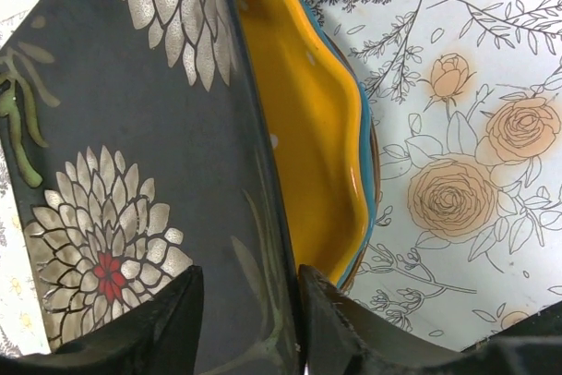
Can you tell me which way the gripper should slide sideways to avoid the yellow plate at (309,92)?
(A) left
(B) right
(A) left

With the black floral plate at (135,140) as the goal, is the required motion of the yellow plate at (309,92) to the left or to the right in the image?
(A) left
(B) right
(A) left

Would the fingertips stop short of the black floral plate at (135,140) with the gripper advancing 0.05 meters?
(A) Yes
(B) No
(A) Yes

